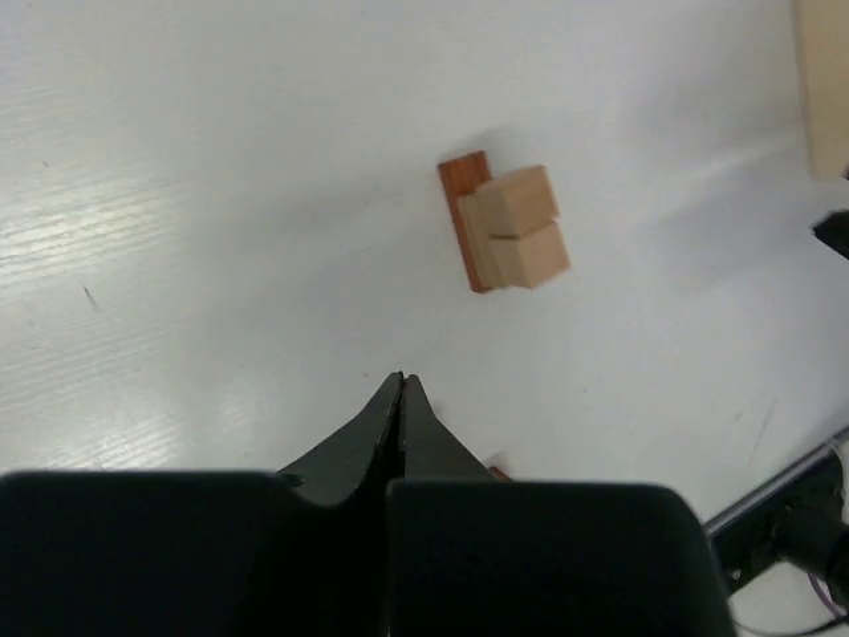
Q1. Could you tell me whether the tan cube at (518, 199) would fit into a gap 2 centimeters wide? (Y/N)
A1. N

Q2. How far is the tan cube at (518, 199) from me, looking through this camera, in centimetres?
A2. Around 27.8 centimeters.

